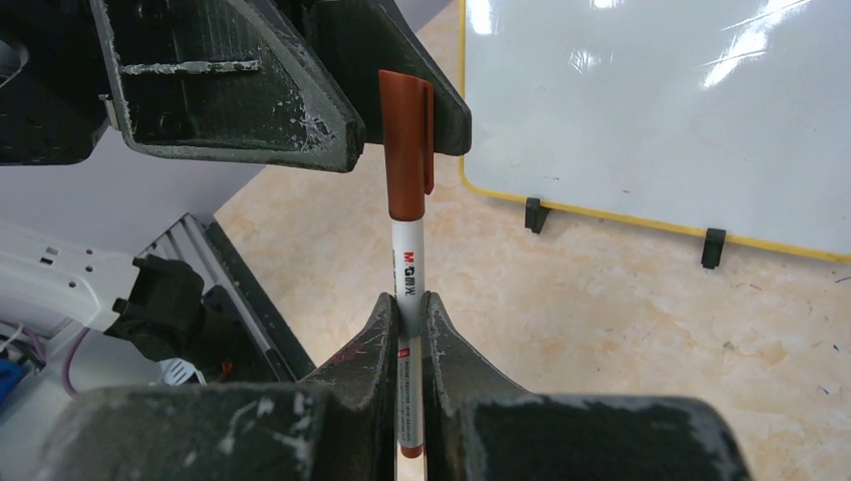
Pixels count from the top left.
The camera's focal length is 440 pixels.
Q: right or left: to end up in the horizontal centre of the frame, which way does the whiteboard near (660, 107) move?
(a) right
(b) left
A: b
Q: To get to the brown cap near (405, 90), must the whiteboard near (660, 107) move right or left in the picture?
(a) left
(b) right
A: a
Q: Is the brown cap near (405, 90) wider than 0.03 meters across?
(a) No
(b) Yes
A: a
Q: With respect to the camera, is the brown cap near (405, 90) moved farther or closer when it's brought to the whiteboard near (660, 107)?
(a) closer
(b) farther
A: b
